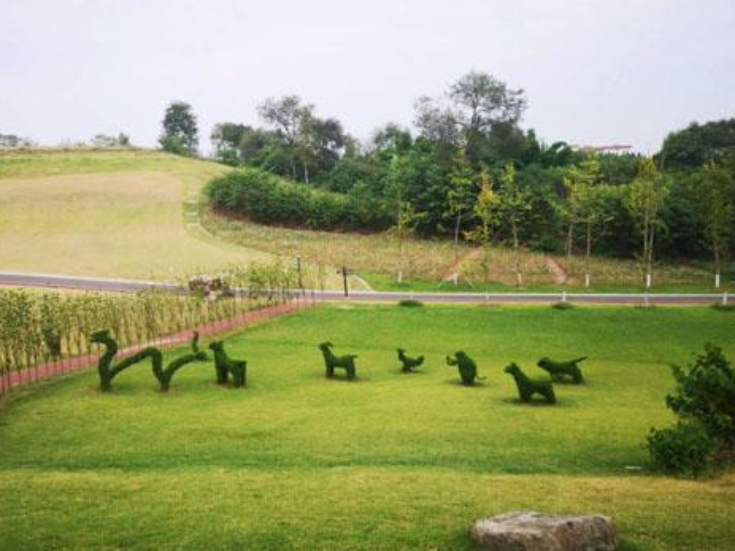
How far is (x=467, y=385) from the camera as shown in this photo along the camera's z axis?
1003 inches

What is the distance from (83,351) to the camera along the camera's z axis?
31.8 meters

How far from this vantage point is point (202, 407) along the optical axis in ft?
71.6

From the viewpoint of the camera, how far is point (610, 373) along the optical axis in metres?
28.2

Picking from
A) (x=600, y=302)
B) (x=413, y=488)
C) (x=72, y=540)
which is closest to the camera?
(x=72, y=540)

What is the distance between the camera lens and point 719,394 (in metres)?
15.5

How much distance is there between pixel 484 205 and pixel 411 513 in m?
47.1

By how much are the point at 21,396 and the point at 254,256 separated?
38728mm

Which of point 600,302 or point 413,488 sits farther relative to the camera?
point 600,302

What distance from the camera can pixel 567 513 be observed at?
11199 mm

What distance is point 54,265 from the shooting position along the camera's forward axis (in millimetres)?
57462

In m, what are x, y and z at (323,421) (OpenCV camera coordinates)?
(-1.27, 4.16, 19.79)

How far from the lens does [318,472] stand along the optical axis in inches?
579

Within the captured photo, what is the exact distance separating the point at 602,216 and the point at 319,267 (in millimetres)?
26770

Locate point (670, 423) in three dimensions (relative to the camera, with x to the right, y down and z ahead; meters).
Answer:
(8.51, 4.14, 19.47)

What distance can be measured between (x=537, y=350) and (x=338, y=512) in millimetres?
22990

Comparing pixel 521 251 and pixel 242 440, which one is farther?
pixel 521 251

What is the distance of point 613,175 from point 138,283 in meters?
53.3

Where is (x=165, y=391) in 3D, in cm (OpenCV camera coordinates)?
(-702, 403, 2414)

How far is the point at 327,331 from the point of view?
3632 cm

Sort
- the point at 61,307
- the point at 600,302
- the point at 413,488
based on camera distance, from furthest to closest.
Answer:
1. the point at 600,302
2. the point at 61,307
3. the point at 413,488

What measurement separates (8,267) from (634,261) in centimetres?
5415

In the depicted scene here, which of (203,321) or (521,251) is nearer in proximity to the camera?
(203,321)
